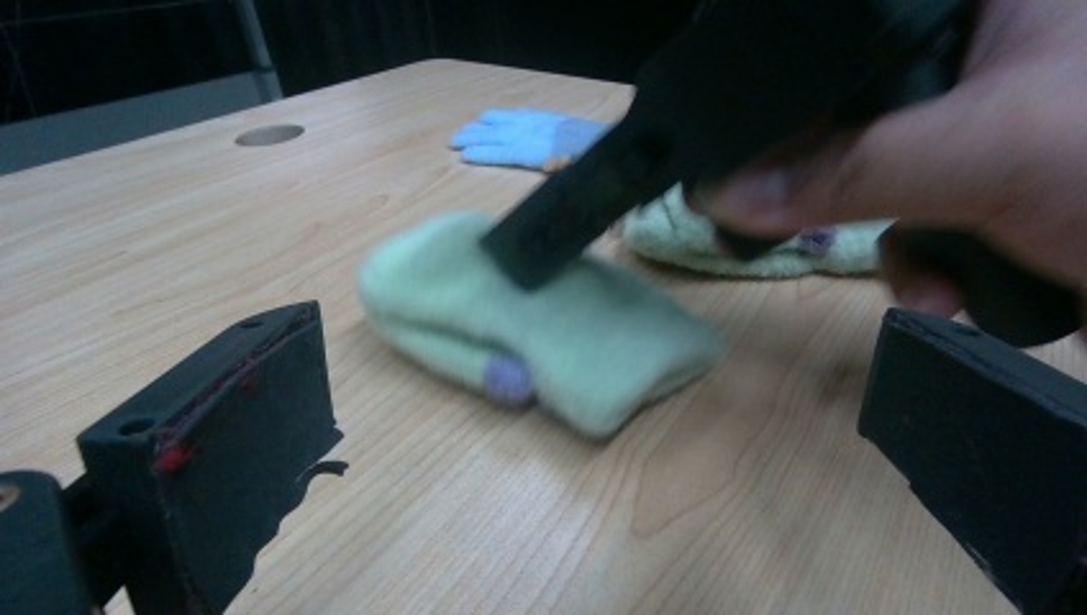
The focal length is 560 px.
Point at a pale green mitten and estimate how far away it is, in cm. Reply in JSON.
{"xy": [562, 331], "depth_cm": 17.0}
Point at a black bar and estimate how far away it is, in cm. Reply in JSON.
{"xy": [575, 211], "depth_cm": 14.4}
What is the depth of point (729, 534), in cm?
14.0
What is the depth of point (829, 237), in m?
0.230
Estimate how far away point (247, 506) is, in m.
0.070
